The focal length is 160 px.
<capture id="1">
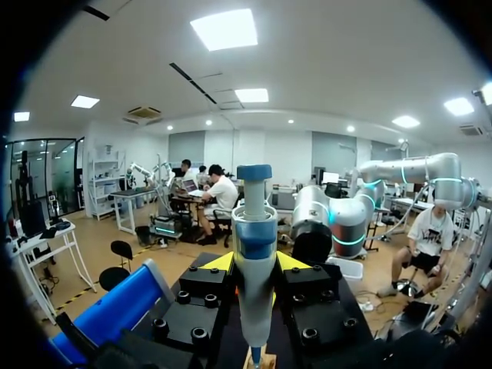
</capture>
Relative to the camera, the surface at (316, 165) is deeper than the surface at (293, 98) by 8 feet.
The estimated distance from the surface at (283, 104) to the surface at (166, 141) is 16 feet.
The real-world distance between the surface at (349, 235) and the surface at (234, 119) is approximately 14 feet.
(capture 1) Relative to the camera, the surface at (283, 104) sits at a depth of 10 feet.
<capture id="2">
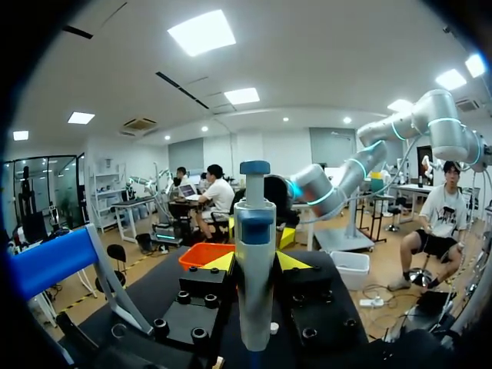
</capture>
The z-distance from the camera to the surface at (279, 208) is 1 foot.
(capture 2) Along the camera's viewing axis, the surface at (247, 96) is 9 feet out.
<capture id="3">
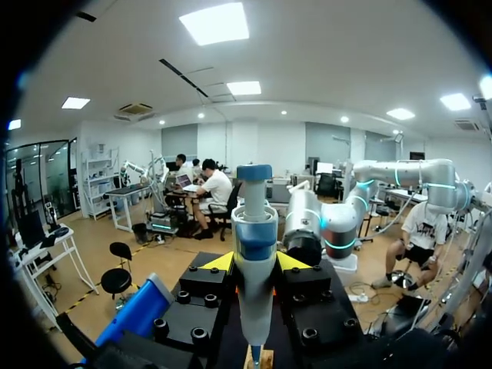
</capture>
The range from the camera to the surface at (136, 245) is 6 feet.
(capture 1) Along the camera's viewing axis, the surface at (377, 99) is 6 feet out.
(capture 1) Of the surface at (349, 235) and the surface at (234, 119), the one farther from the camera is the surface at (234, 119).
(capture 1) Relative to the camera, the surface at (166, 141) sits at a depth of 19 feet.
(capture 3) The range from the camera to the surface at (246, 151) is 17 feet.
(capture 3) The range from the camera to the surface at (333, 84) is 7 feet.
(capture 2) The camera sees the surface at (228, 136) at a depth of 18 feet.
